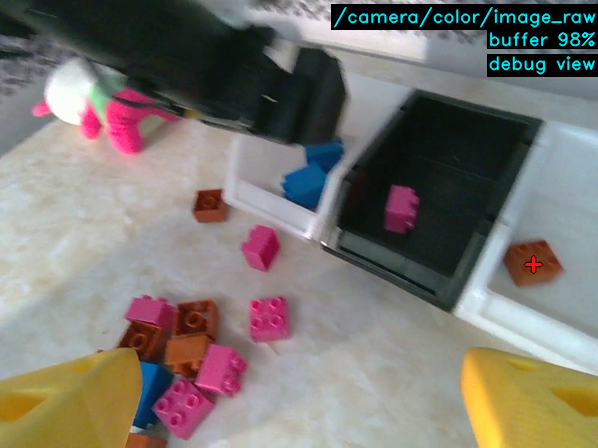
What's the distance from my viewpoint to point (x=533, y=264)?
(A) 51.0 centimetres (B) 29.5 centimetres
B
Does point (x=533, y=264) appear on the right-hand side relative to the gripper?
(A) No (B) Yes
B
